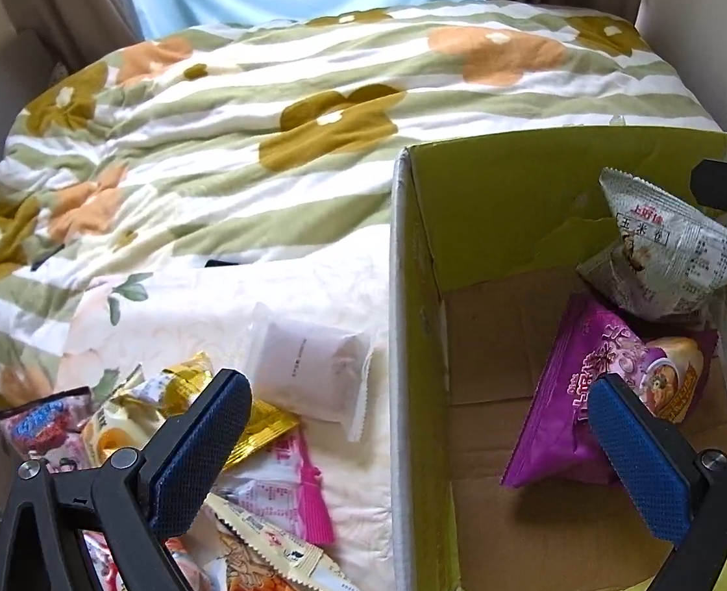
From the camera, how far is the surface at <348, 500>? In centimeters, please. Estimated at 26.3 cm.
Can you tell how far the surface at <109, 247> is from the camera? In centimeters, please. Estimated at 72.1 cm.
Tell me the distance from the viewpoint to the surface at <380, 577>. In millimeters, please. Maybe 231 mm.
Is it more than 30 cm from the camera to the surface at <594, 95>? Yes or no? Yes
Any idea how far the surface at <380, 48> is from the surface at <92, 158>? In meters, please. About 0.823 m, straight-line.
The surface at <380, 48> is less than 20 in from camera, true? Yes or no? No
